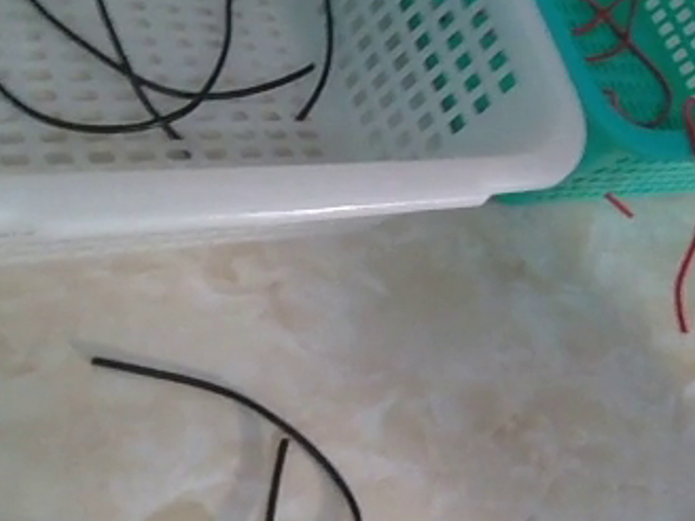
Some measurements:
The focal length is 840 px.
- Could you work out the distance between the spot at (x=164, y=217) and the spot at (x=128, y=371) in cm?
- Looks like 10.4 cm.
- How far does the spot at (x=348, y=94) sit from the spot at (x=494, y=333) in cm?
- About 12.9 cm.
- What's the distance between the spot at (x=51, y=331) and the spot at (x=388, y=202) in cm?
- Close to 13.1 cm.
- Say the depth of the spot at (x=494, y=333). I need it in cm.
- Roughly 38.4 cm.
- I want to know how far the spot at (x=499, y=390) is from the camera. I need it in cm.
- I'd say 37.0 cm.
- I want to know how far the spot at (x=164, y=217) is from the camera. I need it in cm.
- Somewhere near 21.4 cm.
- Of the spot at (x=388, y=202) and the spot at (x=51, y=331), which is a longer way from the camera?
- The spot at (x=51, y=331) is further.
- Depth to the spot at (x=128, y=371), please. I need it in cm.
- Close to 29.9 cm.
